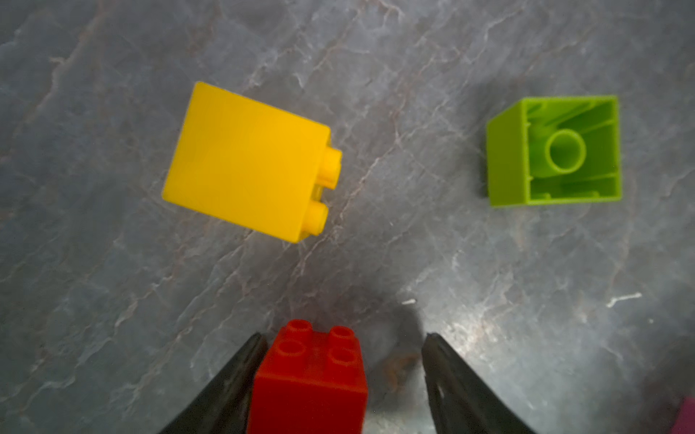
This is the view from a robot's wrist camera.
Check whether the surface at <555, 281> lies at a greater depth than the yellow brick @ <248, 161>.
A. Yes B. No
A
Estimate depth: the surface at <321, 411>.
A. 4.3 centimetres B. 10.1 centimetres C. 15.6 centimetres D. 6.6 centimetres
D
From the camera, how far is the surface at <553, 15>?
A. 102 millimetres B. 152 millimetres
A
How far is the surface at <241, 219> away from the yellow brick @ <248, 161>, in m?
0.015 metres.
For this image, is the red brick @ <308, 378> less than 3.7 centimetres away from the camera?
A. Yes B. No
B
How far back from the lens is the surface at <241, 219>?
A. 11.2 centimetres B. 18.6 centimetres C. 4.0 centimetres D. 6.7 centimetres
D
